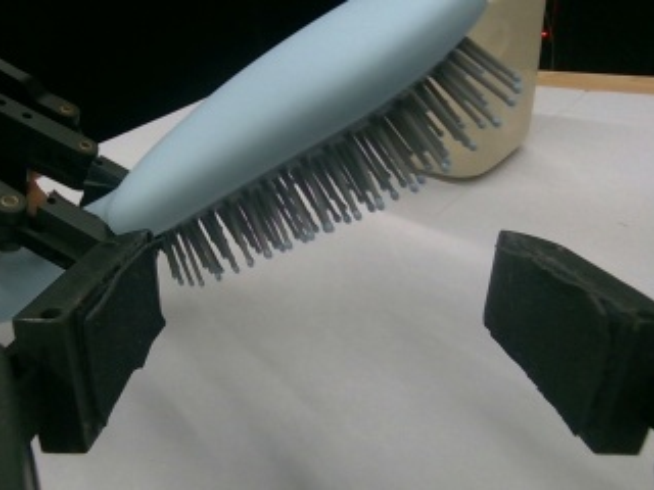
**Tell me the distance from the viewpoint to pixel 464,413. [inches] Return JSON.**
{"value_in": 7}

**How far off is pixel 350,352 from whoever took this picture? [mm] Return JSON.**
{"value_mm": 197}

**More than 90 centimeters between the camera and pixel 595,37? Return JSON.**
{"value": true}

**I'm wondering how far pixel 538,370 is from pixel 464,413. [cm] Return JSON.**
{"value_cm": 9}

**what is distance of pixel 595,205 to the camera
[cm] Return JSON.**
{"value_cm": 26}

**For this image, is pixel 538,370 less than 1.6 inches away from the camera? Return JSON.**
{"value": false}

